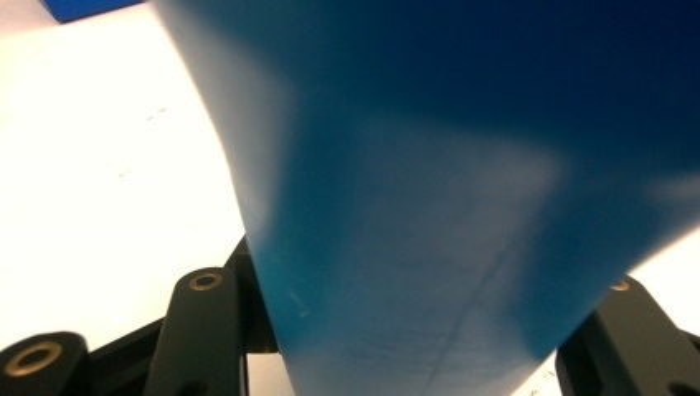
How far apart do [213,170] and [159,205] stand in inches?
1.43

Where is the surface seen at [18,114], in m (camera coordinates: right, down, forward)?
(-0.229, -0.057, 0.247)

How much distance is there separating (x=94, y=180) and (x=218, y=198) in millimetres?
77

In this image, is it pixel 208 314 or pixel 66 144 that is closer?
pixel 208 314

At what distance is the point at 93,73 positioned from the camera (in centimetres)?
28.0

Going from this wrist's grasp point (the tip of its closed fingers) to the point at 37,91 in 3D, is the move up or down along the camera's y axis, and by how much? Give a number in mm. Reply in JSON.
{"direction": "up", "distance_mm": 85}

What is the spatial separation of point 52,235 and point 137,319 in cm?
7.5

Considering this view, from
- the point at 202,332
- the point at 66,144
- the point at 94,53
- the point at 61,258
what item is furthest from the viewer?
the point at 94,53

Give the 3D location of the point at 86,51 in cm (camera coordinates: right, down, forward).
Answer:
(-22.1, -12.3, 30.0)

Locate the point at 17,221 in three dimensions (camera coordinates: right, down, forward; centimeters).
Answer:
(-17.8, 1.3, 19.1)

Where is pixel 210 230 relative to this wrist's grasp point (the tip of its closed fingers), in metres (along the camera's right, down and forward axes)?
(-0.082, 0.011, 0.077)

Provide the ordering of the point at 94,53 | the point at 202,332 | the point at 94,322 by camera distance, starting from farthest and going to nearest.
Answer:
the point at 94,53 → the point at 94,322 → the point at 202,332

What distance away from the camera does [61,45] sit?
0.31 m

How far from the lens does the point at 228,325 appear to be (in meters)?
0.06

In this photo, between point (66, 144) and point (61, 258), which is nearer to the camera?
point (61, 258)

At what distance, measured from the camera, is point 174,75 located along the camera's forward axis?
282mm

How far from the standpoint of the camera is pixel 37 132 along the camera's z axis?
236 mm

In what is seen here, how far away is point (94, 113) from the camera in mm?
250

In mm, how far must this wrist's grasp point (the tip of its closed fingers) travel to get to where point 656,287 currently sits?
158

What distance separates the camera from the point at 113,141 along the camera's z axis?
0.763ft

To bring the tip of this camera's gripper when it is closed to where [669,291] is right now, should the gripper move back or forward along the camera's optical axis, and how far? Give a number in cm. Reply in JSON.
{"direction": "forward", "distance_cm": 6.0}

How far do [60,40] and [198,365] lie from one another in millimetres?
381

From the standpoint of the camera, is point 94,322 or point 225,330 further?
point 94,322

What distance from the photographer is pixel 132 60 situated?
0.965 ft

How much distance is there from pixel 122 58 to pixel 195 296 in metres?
0.30

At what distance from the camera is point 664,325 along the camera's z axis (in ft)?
0.21
